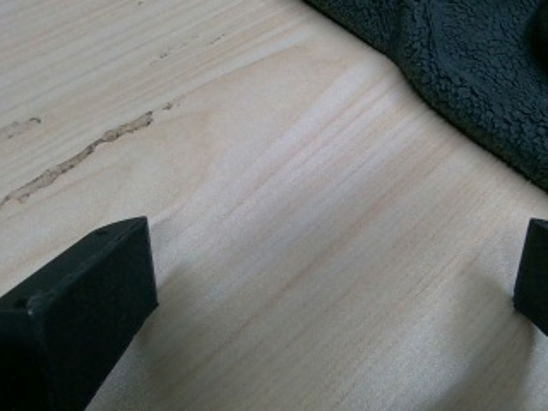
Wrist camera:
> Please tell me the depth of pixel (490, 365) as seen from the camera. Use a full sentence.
In camera coordinates, pixel (490, 365) has a depth of 0.087 meters.
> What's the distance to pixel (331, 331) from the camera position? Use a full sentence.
From the lens, pixel (331, 331) is about 0.093 meters away.
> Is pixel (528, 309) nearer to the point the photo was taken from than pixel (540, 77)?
yes
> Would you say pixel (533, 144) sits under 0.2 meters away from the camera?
yes
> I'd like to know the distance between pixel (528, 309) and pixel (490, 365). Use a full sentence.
The 3D distance between pixel (528, 309) and pixel (490, 365) comes to 0.017 meters.
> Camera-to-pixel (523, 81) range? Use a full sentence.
From the viewpoint of this photo, pixel (523, 81) is 0.114 meters away.
